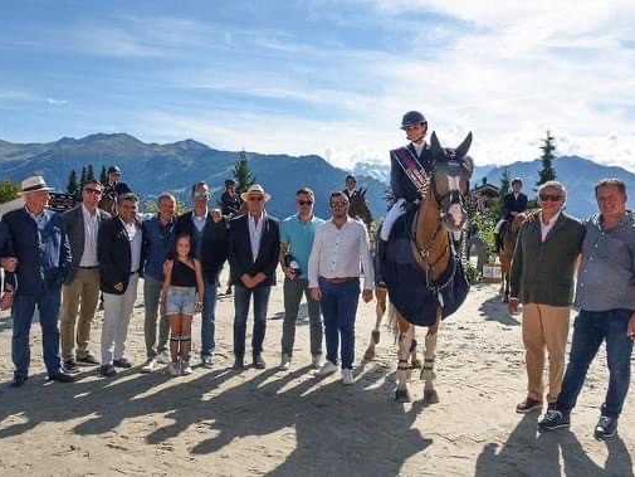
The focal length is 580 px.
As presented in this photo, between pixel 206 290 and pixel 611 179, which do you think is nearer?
pixel 611 179

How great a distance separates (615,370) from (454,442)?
5.16 feet

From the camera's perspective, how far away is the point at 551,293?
549 cm

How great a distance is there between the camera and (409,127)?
6469mm

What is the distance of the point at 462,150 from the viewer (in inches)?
224

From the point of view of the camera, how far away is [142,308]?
11.5 m

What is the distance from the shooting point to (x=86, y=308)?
7099 mm

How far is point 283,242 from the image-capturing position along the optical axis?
24.1 ft

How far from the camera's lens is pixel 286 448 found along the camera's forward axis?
4792mm

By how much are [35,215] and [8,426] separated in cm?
228

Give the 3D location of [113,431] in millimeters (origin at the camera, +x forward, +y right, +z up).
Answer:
(5052, -1791, -1691)

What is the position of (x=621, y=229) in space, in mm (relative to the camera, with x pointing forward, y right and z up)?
(5158, 2677, 77)

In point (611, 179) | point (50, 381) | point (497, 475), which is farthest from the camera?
point (50, 381)

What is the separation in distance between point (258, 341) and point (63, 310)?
7.93 ft

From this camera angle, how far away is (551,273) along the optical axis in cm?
549

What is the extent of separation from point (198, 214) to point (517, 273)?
3.81m

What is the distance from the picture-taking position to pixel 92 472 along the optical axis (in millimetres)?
4199

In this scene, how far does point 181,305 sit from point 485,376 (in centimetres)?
377

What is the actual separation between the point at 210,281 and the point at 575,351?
417 cm

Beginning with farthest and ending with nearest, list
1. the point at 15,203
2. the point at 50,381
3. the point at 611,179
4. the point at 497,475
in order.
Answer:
the point at 15,203
the point at 50,381
the point at 611,179
the point at 497,475

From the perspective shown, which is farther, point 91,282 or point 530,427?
point 91,282

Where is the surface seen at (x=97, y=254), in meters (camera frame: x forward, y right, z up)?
(6.91, -2.65, -0.20)

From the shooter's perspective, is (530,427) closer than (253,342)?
Yes
